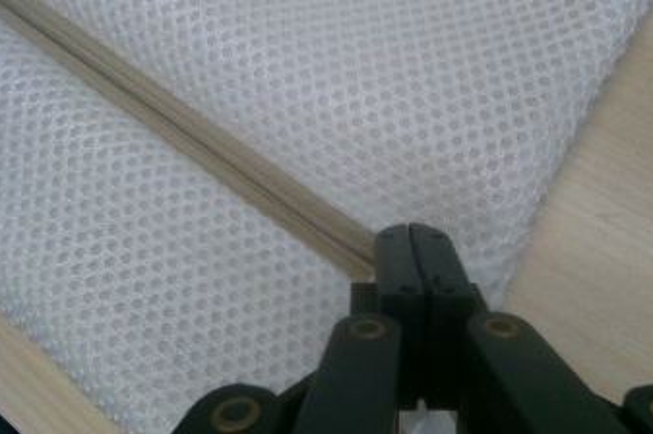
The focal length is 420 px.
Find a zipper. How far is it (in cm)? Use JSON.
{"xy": [250, 177], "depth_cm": 10.7}
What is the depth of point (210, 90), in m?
0.129
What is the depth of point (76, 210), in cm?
11.2
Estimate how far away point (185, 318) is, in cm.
9.9
